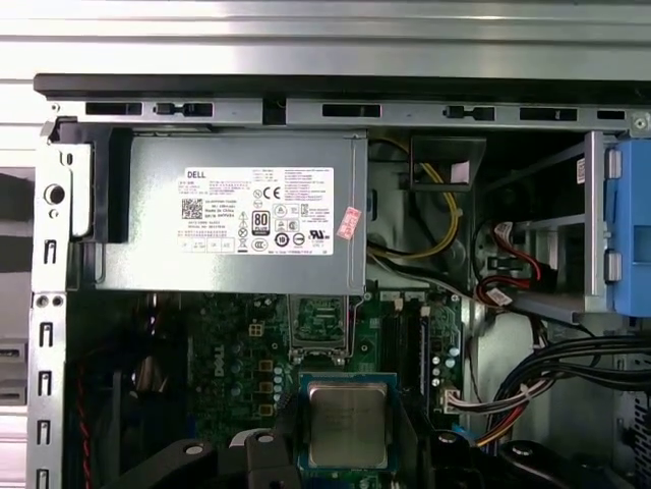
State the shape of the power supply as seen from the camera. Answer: It looks like a wide rectangle.
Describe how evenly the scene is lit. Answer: The lighting is uneven, with bright metal at the top and deep shadows inside the computer case.
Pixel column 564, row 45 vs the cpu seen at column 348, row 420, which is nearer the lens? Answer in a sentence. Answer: Measured from the camera, the closer of pixel column 564, row 45 and the cpu seen at column 348, row 420 is the cpu seen at column 348, row 420.
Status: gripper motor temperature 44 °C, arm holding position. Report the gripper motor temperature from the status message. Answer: 44 °C
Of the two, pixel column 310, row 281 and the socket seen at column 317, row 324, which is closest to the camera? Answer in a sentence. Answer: The nearer to the camera, of pixel column 310, row 281 and the socket seen at column 317, row 324, is pixel column 310, row 281.
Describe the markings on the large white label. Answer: It has small printed text, a square matrix code and several certification symbols.
